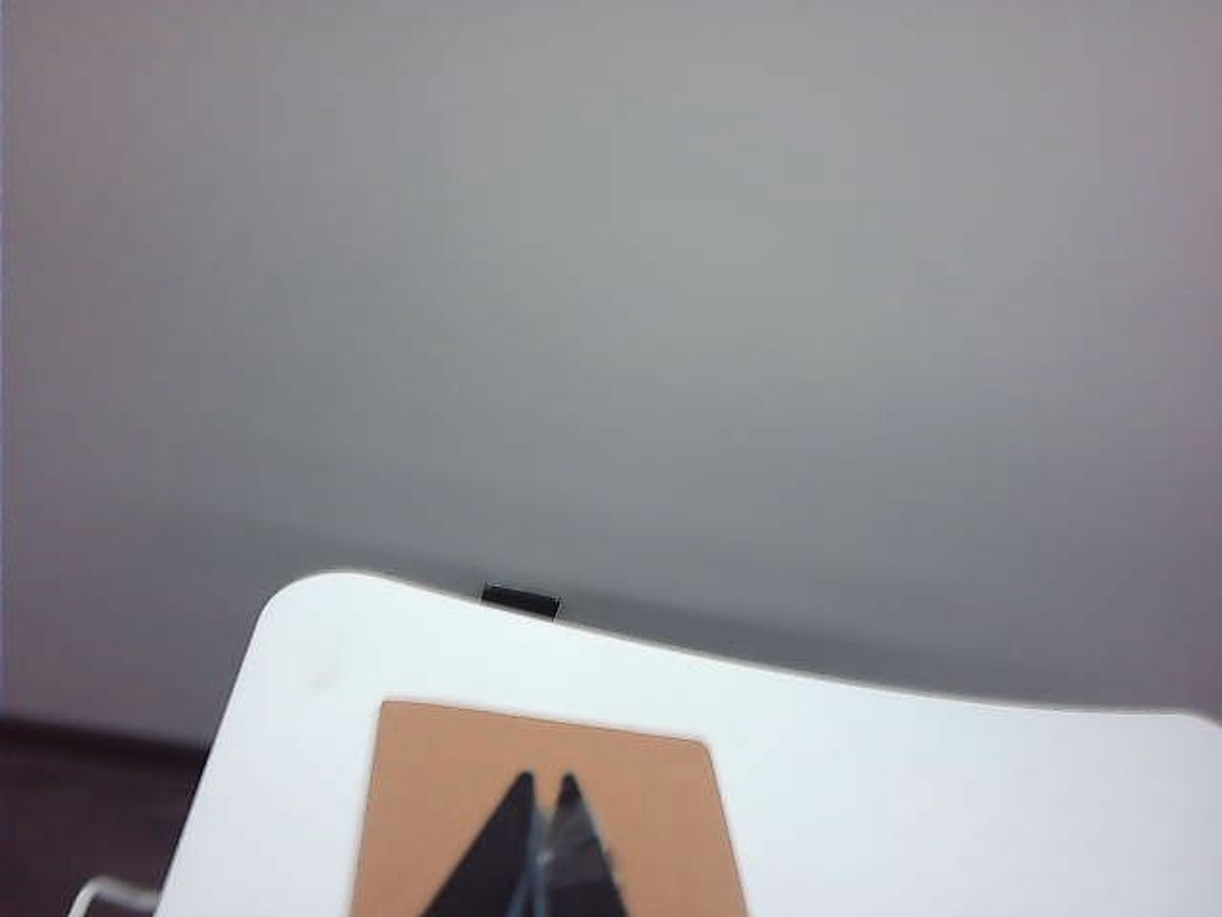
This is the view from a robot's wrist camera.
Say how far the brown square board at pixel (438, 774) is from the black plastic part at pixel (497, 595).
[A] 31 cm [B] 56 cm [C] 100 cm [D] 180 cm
[B]
